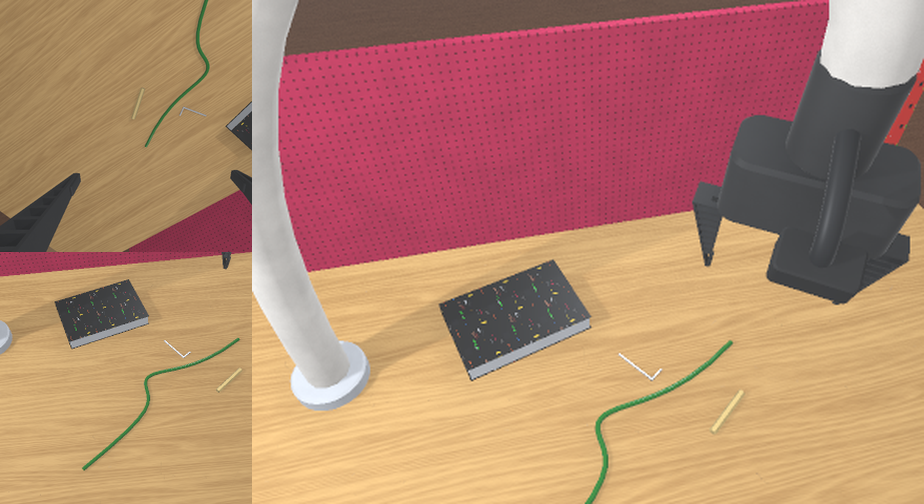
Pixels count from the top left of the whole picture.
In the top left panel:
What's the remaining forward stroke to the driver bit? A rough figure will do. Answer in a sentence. The along-axis distance from the fingertips to the driver bit works out to 24 cm.
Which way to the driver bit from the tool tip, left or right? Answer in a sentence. From the hand's current position, the driver bit is to the left.
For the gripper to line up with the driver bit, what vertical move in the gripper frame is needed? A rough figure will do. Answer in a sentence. From the hand camera's perspective, the driver bit is offset from the gripper centerline by 1 cm up.
